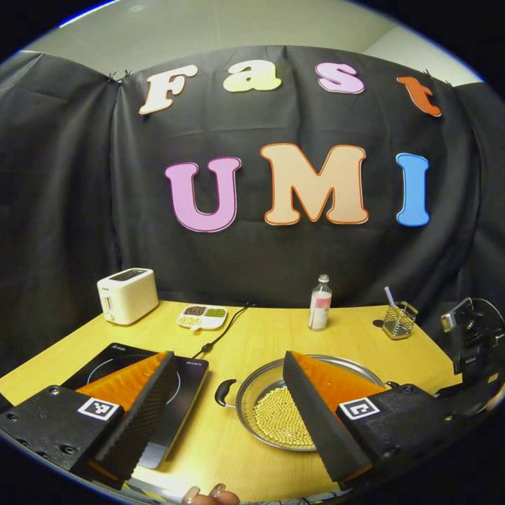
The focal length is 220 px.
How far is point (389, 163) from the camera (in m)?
0.54
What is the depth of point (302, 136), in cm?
60.0
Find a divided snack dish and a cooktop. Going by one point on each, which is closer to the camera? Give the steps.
Divided snack dish: pixel (202, 316), depth: about 70.9 cm
Cooktop: pixel (195, 371), depth: about 40.1 cm
Comparison: 40.1 < 70.9
Answer: cooktop
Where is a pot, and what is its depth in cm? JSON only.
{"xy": [266, 414], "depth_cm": 29.2}
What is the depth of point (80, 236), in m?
0.76
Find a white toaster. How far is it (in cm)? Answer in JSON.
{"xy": [128, 295], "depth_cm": 65.7}
